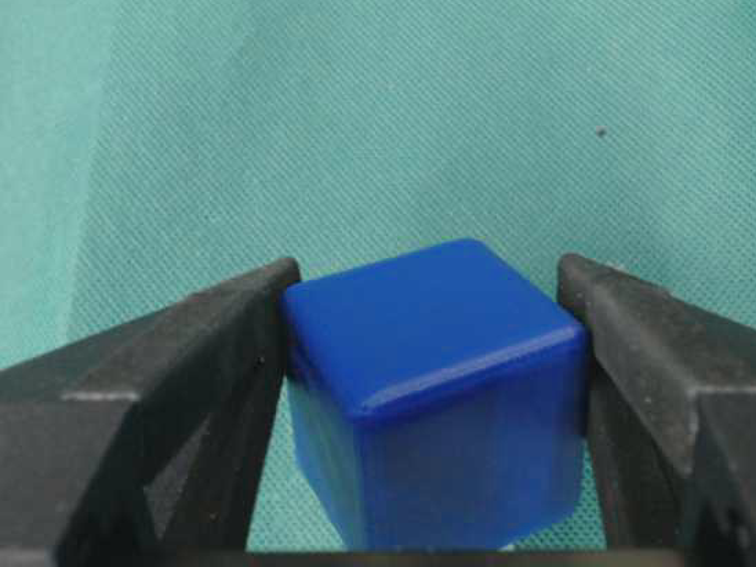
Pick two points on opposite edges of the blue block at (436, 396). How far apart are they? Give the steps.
Actual span ≈ 4.6 cm
Endpoints: (291, 404), (583, 388)
Span in pixels = √((583 - 291)² + (404 - 388)²) = 292 px
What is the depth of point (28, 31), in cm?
22.7
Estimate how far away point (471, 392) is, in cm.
12.9
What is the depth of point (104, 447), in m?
0.084
